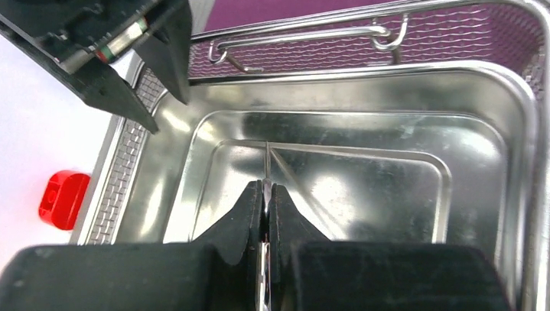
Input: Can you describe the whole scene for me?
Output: A shiny, empty-looking metal tray fills much of the view, with metal mesh and wire rails along its far side and more mesh on the left. Dark gripper parts reach in from the bottom and the upper left. A small red object sits on a pale surface at the left, and there is a purple area behind the mesh.
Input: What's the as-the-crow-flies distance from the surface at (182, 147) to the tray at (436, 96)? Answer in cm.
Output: Around 19.0 cm.
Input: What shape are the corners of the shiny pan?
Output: Rounded
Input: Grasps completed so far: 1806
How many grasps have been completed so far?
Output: So far, 1806 grasps have been completed.
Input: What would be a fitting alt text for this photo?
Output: Black gripper jaws over a shiny metal tray beside metal mesh.
